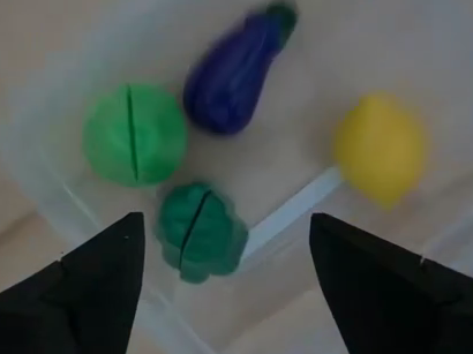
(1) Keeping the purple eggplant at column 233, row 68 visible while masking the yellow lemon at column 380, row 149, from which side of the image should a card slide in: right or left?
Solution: right
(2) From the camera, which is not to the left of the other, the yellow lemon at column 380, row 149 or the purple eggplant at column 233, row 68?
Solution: the yellow lemon
